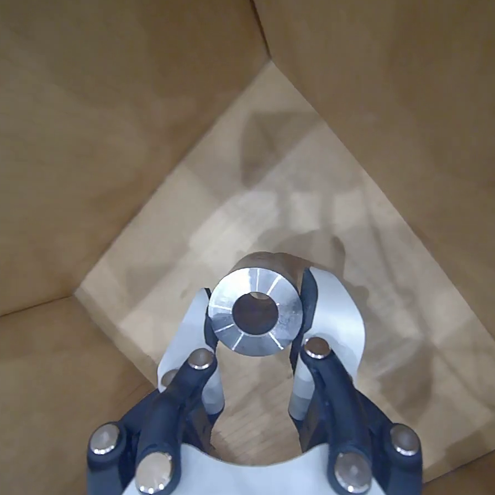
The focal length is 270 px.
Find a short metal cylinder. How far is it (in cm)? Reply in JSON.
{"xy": [254, 311], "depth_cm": 11.2}
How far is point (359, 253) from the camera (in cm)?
17.3
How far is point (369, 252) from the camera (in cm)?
17.2
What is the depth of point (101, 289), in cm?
20.8
